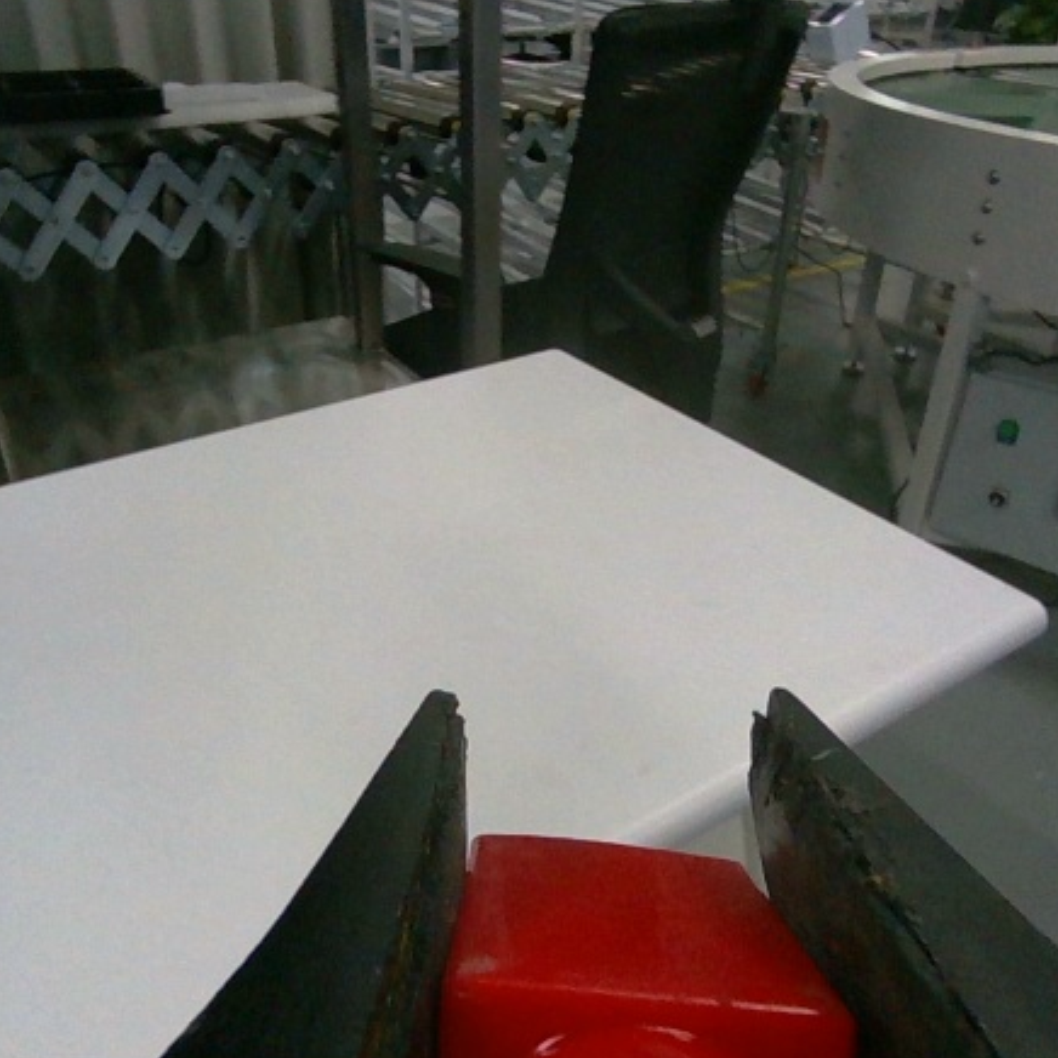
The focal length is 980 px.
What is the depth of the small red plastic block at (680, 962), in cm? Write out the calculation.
Actual size ≈ 3.0 cm
Edges: (450, 962), (811, 962)
Size in pixels = 811 − 450 = 361 px
Depth = focal length × actual size ÷ size in pixels = 980 × 3.0 ÷ 361 = 8.1 cm
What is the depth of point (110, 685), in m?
0.510
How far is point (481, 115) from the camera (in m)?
1.131
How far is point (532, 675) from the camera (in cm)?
52.4
